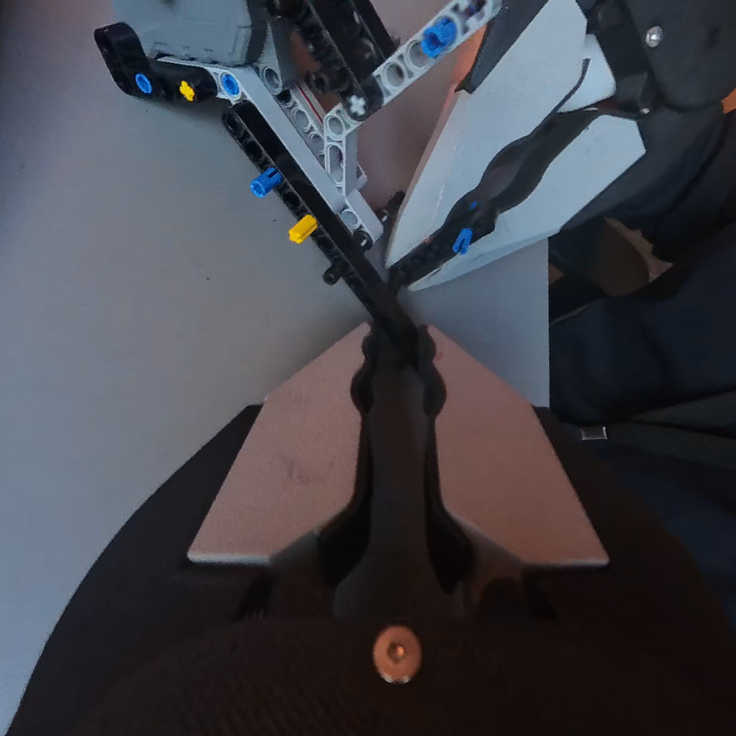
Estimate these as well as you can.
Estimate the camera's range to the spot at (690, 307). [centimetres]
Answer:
That's 25.0 centimetres.
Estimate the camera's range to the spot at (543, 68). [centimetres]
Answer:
That's 13.0 centimetres.
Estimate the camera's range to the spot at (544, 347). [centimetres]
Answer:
That's 21.2 centimetres.
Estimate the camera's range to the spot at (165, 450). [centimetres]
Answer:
That's 11.6 centimetres.
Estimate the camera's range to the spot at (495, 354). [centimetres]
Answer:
That's 19.1 centimetres.
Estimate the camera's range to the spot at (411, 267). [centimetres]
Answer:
That's 16.2 centimetres.
